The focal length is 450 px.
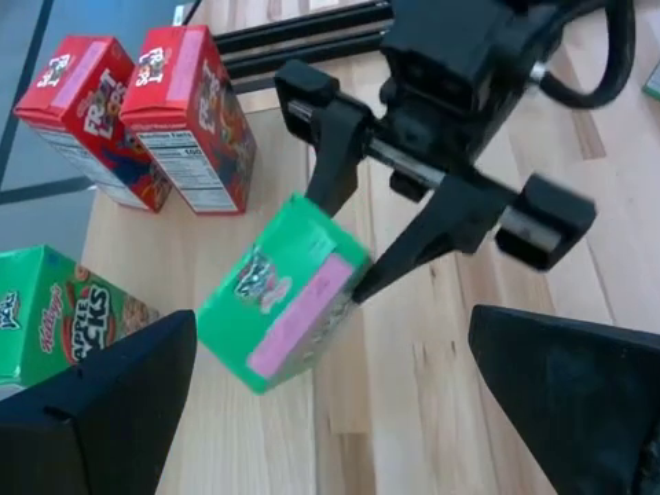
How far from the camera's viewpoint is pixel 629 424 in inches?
2.61

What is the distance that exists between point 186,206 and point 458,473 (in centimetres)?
32.4

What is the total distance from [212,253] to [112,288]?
0.281 feet

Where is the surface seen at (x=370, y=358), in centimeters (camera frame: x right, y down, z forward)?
(3.8, 10.8, 43.9)

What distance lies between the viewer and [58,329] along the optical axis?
223mm

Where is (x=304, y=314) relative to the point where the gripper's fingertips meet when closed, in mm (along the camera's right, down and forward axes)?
(-10, 6, 63)

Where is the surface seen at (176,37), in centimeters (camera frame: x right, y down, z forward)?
(-9.6, -13.1, 27.0)

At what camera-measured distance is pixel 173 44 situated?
10.53 inches

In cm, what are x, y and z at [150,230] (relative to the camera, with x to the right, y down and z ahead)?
(-15.2, -1.5, 36.4)

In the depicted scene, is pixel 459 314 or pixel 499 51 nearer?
pixel 499 51

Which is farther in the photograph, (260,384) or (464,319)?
(464,319)

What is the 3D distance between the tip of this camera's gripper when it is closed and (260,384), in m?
0.074

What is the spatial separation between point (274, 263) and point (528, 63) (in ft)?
0.457

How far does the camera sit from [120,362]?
0.239ft

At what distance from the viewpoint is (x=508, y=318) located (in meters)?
0.094

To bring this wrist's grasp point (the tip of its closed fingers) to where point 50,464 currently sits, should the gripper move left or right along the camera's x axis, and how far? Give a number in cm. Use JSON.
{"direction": "left", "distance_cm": 3.4}

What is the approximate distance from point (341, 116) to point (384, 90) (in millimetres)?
27

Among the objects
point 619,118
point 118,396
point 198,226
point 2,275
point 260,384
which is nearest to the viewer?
point 118,396

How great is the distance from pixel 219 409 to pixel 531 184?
0.756ft

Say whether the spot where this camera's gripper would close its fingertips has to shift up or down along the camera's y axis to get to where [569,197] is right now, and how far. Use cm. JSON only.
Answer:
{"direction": "up", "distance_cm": 4.3}

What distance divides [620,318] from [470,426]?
6.58 inches

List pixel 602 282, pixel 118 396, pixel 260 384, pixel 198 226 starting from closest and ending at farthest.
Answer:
1. pixel 118 396
2. pixel 260 384
3. pixel 198 226
4. pixel 602 282

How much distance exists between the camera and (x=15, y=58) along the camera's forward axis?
2234mm

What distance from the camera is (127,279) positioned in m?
0.348

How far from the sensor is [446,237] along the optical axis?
0.765 ft

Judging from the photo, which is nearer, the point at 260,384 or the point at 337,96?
the point at 260,384

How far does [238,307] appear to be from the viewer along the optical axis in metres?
0.174
